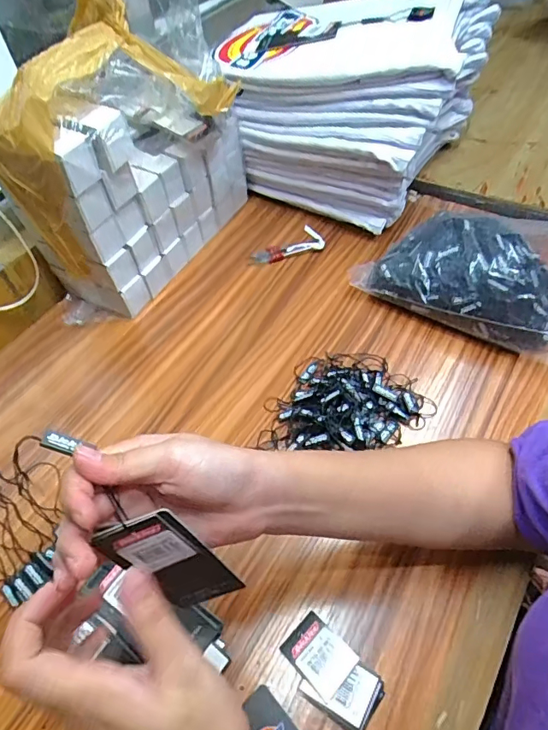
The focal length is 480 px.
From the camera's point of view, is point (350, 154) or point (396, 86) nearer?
point (396, 86)

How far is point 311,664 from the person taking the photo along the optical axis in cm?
35.6

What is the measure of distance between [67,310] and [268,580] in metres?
0.420

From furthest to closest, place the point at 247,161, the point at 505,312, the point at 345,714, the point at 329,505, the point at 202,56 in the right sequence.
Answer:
the point at 247,161, the point at 202,56, the point at 505,312, the point at 345,714, the point at 329,505

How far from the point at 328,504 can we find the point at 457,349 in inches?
12.45

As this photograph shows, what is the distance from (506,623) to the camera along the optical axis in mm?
366

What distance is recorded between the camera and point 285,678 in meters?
0.360

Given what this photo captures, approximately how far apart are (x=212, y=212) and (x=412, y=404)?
0.386 metres

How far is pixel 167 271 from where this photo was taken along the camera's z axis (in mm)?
631

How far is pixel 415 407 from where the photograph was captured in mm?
489

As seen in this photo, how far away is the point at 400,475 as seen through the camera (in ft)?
1.049

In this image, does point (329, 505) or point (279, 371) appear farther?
point (279, 371)

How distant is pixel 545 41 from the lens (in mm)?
923

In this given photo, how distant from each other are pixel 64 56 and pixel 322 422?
0.407 m

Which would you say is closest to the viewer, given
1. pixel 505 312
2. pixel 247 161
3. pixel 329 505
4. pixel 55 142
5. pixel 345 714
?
pixel 329 505

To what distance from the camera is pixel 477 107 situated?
0.811 metres

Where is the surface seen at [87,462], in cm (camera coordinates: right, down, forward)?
(-9.5, 5.0, 24.4)

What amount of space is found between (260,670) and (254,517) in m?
0.174

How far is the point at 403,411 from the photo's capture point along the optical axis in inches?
19.14

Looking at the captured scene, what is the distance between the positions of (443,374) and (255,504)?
31.9 centimetres

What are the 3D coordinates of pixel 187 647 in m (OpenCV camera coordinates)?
(-0.040, 0.132, 0.221)

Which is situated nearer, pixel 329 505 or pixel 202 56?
pixel 329 505

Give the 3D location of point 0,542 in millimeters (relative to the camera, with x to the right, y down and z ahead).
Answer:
(-254, 165, 444)
